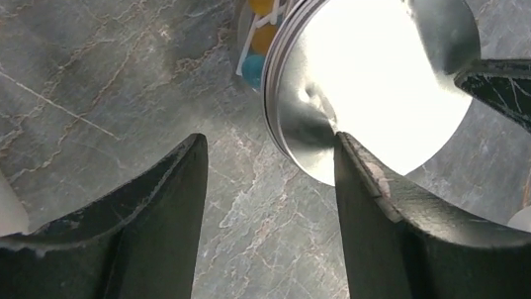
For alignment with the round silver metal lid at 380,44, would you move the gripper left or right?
right

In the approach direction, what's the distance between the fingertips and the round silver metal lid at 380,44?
about 2.2 centimetres

